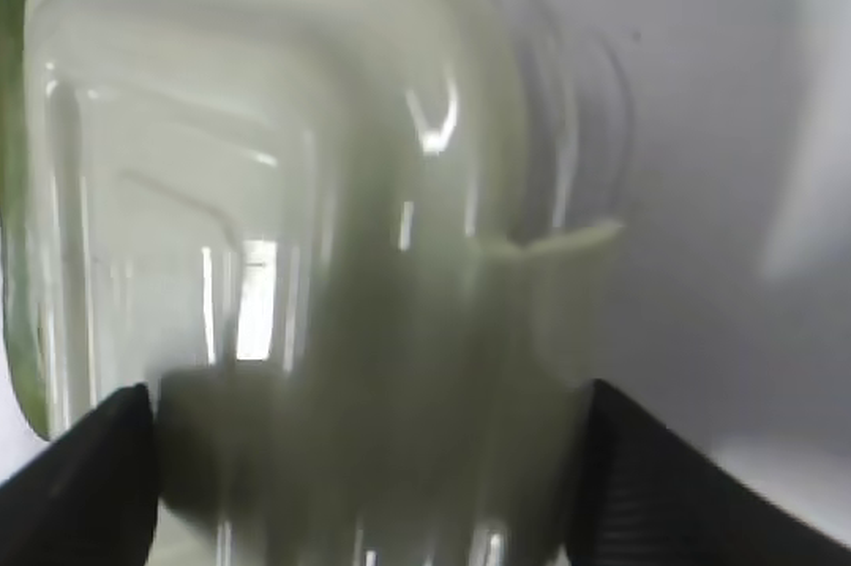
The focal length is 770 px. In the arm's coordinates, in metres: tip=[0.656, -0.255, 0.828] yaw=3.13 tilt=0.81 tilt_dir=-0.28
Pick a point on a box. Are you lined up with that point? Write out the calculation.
Box: at (316, 287)
Spot straight below the gripper: (359, 436)
Error right in the picture ≈ 0.013 m, ignoring height (the point only appears left of the landing spot because of the viewpoint)
Error up in the picture ≈ 0.029 m
Picture right, in the arm's axes = (cos(yaw), sin(yaw)) = (cos(3.13), sin(3.13)) = (-1.000, 0.012)
Picture up, in the arm's axes = (-sin(yaw), cos(yaw)) = (-0.012, -1.000)
Move = error right * picture right + error up * picture up = 0.013 * (-1.000, 0.012) + 0.029 * (-0.012, -1.000) = (-0.013, -0.029) m
Goal = tip + move = (0.656, -0.255) + (-0.013, -0.029) = (0.643, -0.284) m
Distance to move = sqrt((-0.013)^2 + (-0.029)^2) = 0.032 m
Lined up (within 0.02 m)? 0.032 >= 0.02, so no
